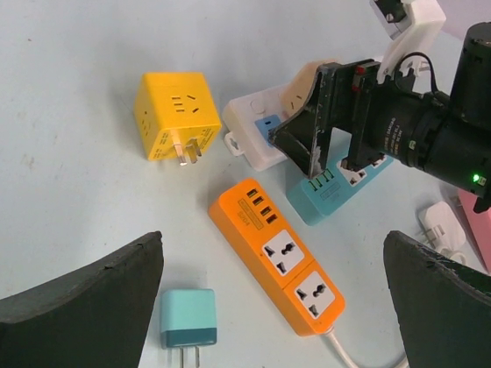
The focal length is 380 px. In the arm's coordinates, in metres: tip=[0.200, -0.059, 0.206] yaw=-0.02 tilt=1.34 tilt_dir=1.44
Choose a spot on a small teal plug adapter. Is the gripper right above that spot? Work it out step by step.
Small teal plug adapter: pixel (187, 304)
Spot straight below the gripper: (172, 308)
Gap right in the image ~ 0.011 m
Gap up in the image ~ 0.004 m
Image right, in the arm's axes = (cos(yaw), sin(yaw)) = (cos(-0.02), sin(-0.02)) = (1.000, -0.020)
Image up, in the arm's axes = (-sin(yaw), cos(yaw)) = (0.020, 1.000)
Move = gap right * image right + gap up * image up = 0.011 * (1.000, -0.020) + 0.004 * (0.020, 1.000) = (0.011, 0.004) m
Goal = tip + move = (0.200, -0.059) + (0.011, 0.004) = (0.211, -0.055) m
Distance to move = sqrt(0.011**2 + 0.004**2) = 0.012 m
Lined up (within 0.02 m)? 0.012 < 0.02, so yes
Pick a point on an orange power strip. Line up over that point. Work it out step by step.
Orange power strip: pixel (277, 258)
Spot straight below the gripper: (172, 308)
Gap right in the image ~ 0.090 m
Gap up in the image ~ 0.052 m
Image right, in the arm's axes = (cos(yaw), sin(yaw)) = (cos(-0.02), sin(-0.02)) = (1.000, -0.020)
Image up, in the arm's axes = (-sin(yaw), cos(yaw)) = (0.020, 1.000)
Move = gap right * image right + gap up * image up = 0.090 * (1.000, -0.020) + 0.052 * (0.020, 1.000) = (0.091, 0.050) m
Goal = tip + move = (0.200, -0.059) + (0.091, 0.050) = (0.291, -0.009) m
Distance to move = sqrt(0.091**2 + 0.050**2) = 0.104 m
Lined up before moving (within 0.02 m)? 0.104 >= 0.02, so no
